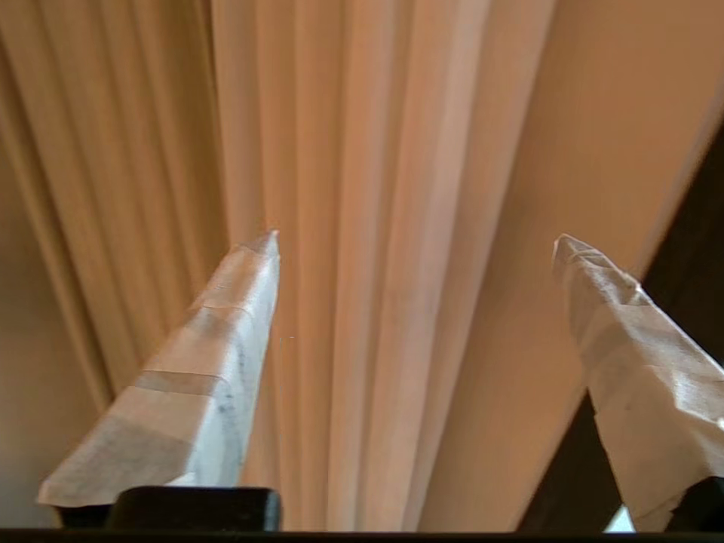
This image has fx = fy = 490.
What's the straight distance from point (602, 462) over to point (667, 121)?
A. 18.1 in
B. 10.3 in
A. 18.1 in

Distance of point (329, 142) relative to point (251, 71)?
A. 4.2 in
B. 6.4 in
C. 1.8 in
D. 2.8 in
A. 4.2 in

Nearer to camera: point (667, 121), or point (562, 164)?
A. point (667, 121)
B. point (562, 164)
A. point (667, 121)

